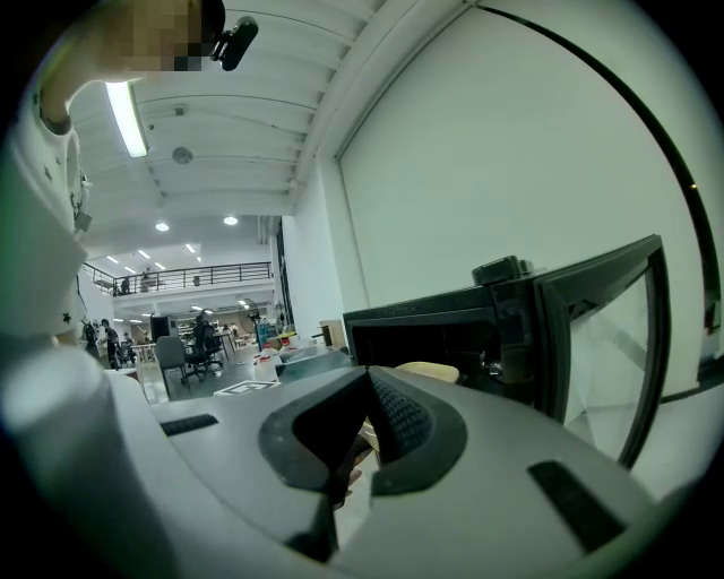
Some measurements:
What's the distance to the spot at (377, 226) from the camera position? Report lengths in feet. Use a full sentence.
From the viewpoint of this photo, the spot at (377, 226) is 3.8 feet away.
Does the spot at (515, 316) fall at a range of less than 0.6 feet from the camera? Reply YES or NO.
YES.
What distance is the spot at (373, 262) from the camera at? Report lengths in feet. Use a full sentence.
The distance between the camera and the spot at (373, 262) comes out to 4.0 feet.
Please determine how far apart the spot at (351, 145) and the spot at (370, 259) are. Report lengths in feet. Use a full sentence.
Between the spot at (351, 145) and the spot at (370, 259), the distance is 3.7 feet.
is the camera less than 3 feet away from the spot at (255, 193)
Reply YES or NO.
NO.
Can you tell how far the spot at (370, 259) is from the camera? Report lengths in feet. Use a full sentence.
Looking through the camera, the spot at (370, 259) is about 4.1 feet away.
Which sits in front relative to the camera, the spot at (266, 294) or the spot at (351, 145)? Use a full sentence.
Of the spot at (351, 145) and the spot at (266, 294), the one nearer the lens is the spot at (351, 145).
